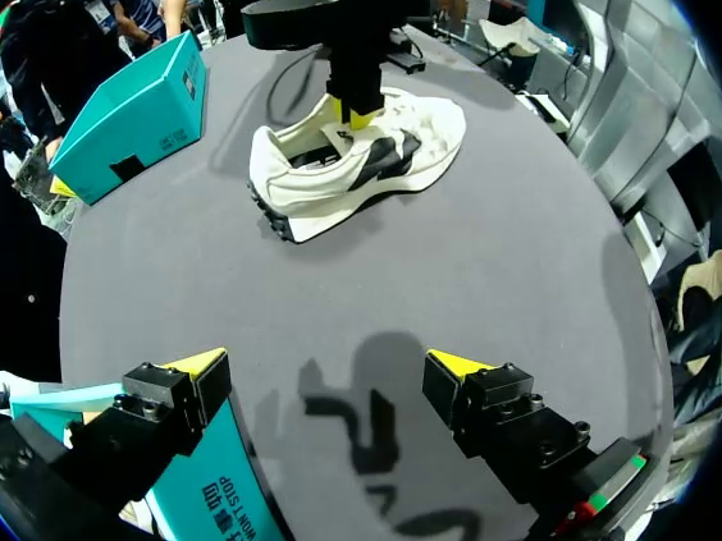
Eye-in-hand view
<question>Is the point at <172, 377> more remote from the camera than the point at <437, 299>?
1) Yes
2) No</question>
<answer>2</answer>
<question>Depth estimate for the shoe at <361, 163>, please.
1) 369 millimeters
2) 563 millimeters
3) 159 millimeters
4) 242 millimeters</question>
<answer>4</answer>
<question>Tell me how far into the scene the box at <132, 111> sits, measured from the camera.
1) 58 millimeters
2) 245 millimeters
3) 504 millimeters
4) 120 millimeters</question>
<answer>2</answer>
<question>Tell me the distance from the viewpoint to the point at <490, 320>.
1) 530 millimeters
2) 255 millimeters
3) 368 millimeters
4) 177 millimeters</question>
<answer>2</answer>
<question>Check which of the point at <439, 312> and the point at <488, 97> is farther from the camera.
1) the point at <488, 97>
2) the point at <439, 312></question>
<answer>1</answer>
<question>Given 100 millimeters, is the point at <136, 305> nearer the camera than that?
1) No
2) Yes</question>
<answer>1</answer>
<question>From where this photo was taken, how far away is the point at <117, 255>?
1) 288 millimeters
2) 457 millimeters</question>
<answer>1</answer>
